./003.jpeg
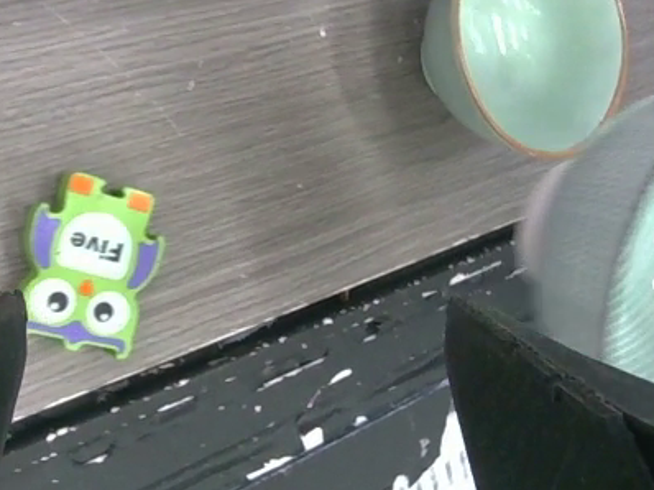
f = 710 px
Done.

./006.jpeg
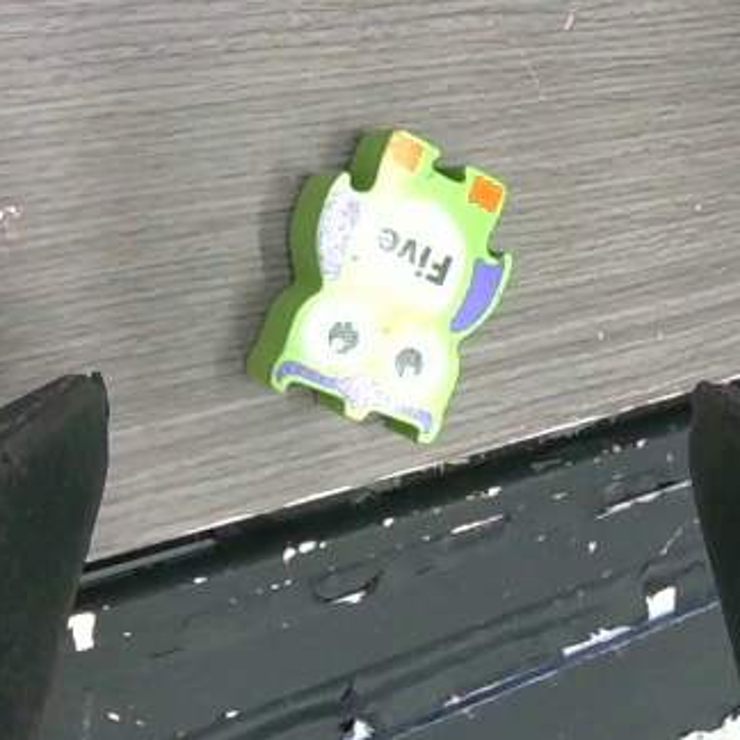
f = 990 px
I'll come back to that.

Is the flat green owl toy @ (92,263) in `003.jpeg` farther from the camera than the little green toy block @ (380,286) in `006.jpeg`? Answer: yep
